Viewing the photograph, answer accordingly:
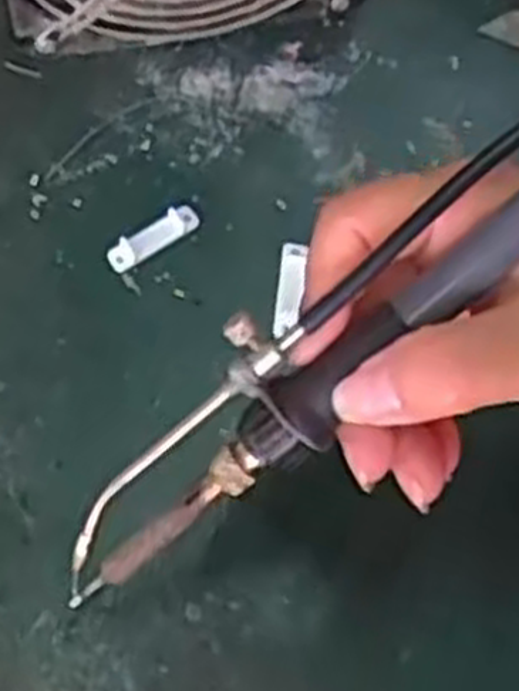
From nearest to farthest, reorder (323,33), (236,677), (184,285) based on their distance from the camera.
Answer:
(236,677), (184,285), (323,33)

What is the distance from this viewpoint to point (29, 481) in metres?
0.388

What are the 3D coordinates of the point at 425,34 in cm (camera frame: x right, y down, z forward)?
(6.9, -12.9, 45.9)

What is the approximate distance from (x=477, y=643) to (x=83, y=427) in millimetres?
144

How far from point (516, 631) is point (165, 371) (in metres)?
0.140

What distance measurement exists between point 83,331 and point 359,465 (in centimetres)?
14.0

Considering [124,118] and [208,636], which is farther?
[124,118]

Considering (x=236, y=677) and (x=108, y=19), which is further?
(x=108, y=19)

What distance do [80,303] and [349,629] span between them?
0.471 feet

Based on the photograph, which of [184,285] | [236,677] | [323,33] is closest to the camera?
[236,677]

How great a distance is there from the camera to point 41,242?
0.419m

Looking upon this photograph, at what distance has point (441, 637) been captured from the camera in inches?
14.85

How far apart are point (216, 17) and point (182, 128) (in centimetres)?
4.8

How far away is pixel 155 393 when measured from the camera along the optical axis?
0.403m

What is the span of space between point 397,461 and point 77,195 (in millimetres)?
182

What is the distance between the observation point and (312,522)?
1.248 ft

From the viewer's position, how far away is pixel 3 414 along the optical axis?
1.299 feet

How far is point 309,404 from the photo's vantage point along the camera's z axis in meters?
0.293

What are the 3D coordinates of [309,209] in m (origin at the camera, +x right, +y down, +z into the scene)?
(0.019, -0.052, 0.431)

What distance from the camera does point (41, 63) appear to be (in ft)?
1.460

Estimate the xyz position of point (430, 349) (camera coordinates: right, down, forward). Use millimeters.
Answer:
(41, 0, 280)

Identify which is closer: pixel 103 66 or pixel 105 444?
pixel 105 444

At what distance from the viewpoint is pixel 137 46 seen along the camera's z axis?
0.448 metres
